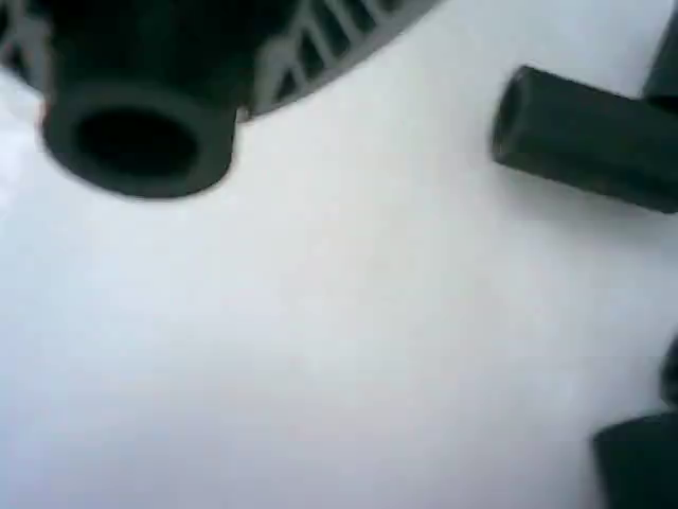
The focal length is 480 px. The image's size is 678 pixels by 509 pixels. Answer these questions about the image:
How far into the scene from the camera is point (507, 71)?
173mm

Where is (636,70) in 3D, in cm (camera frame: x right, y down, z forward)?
(10.8, -6.3, 17.1)

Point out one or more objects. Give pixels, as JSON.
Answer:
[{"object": "spare sleeve", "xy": [587, 138]}]

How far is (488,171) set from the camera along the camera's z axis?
18.6 centimetres

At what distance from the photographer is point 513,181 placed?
0.187 meters

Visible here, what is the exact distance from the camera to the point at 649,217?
0.189 m

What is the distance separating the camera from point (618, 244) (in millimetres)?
193

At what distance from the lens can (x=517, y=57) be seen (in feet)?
0.561

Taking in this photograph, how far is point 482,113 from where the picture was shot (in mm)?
179

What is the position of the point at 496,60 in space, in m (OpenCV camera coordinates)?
(0.058, -0.066, 0.172)

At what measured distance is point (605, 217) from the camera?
0.190 m
